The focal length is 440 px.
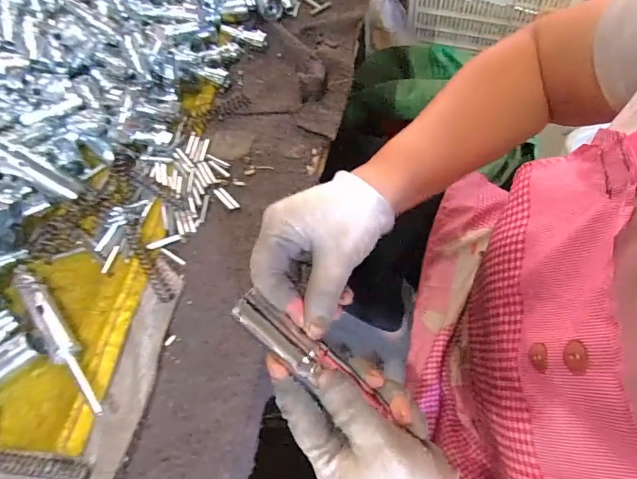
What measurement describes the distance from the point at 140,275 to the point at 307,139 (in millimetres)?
196

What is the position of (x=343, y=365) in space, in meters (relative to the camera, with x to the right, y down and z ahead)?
(0.019, 0.085, 0.308)

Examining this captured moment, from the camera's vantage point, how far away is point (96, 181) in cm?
45.9

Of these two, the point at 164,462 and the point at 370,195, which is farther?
the point at 164,462

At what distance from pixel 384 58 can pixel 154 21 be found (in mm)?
431

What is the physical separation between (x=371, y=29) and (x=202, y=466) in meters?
1.05

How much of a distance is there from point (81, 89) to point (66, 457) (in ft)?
1.04

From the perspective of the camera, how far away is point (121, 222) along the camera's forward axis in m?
0.42

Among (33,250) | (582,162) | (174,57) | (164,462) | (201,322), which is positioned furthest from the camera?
(174,57)

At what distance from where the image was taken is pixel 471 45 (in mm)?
1219

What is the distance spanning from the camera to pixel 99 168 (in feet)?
1.50

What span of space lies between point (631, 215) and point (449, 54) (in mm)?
647

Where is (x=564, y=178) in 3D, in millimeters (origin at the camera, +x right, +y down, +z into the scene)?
(155, -38, 258)

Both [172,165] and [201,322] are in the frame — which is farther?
[172,165]

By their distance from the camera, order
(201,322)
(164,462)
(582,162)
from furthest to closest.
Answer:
(201,322), (164,462), (582,162)

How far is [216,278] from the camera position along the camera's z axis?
1.290ft

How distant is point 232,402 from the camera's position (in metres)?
0.35

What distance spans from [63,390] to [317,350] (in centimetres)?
20.4

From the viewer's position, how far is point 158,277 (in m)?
0.39

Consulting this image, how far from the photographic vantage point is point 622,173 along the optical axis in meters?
0.21

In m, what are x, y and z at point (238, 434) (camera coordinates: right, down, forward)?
(-0.056, 0.141, 0.340)

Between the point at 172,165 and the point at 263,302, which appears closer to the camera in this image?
the point at 263,302

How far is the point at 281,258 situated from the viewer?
0.984ft
